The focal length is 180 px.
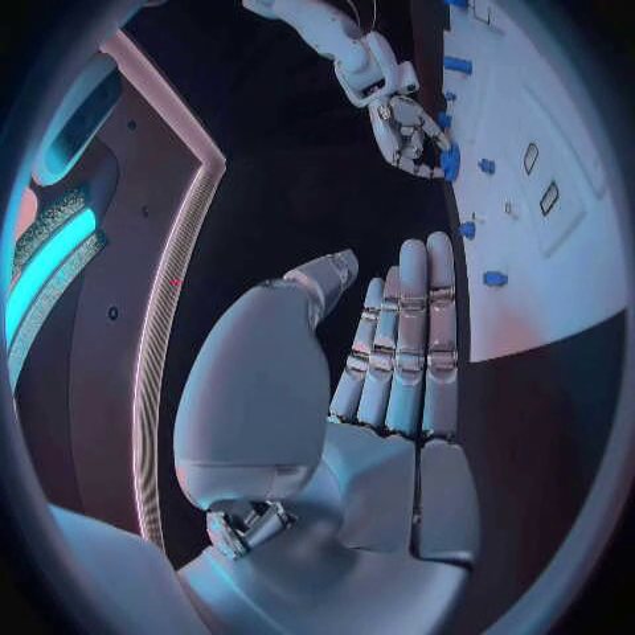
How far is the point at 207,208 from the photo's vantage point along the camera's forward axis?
1.378m

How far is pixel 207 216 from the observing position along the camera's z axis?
138.0cm

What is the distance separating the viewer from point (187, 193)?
1.296 meters

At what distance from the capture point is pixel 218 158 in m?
1.527

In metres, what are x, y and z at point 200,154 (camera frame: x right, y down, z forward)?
(-1.295, -1.420, 1.377)

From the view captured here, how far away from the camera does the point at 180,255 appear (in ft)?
3.765

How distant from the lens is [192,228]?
1251 millimetres

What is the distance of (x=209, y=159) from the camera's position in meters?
1.447

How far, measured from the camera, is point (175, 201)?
118.3 cm

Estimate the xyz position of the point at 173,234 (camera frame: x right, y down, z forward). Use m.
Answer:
(-1.200, -0.549, 1.128)

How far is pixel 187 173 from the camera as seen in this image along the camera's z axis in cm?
128.9

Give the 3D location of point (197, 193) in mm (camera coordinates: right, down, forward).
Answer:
(-1171, -953, 1329)
